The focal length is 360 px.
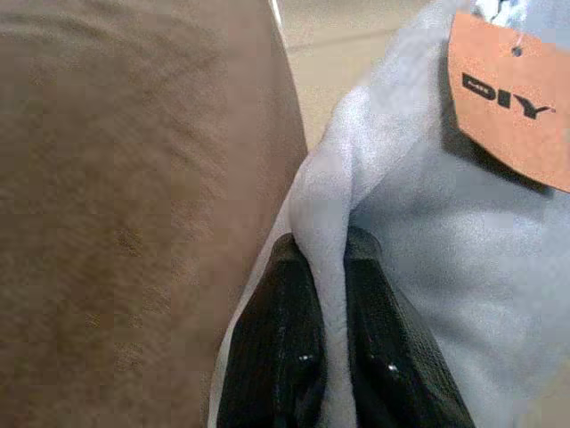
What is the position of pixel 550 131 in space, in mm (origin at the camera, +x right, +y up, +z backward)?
(72, 23, -99)

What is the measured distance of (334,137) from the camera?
0.302 ft

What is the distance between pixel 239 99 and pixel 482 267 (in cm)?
15.2

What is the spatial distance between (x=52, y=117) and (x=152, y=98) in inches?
1.88

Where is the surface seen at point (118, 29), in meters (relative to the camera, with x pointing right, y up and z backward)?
(-0.098, 0.107, -0.210)

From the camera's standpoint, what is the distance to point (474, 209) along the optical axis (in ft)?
0.332

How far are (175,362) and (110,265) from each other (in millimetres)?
45

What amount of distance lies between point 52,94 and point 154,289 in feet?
0.397

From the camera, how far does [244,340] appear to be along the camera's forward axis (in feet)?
0.199

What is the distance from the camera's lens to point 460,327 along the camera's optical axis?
0.092m

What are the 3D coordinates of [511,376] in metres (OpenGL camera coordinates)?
(0.058, -0.042, -0.094)

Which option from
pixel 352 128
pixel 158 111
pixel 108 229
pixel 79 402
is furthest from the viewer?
pixel 158 111

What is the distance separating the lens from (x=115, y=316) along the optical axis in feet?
0.436

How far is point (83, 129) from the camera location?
0.566ft

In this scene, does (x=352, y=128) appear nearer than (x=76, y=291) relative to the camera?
Yes

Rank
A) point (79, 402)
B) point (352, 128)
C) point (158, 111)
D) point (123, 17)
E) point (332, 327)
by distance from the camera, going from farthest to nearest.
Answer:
point (123, 17) > point (158, 111) > point (79, 402) > point (352, 128) > point (332, 327)

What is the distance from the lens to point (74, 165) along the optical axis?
0.163 metres

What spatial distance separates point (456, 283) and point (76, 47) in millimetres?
223

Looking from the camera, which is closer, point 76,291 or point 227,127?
point 76,291

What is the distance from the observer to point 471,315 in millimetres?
93

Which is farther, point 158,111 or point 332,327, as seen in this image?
point 158,111

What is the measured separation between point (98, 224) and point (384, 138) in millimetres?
118

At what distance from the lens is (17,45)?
20.1 centimetres
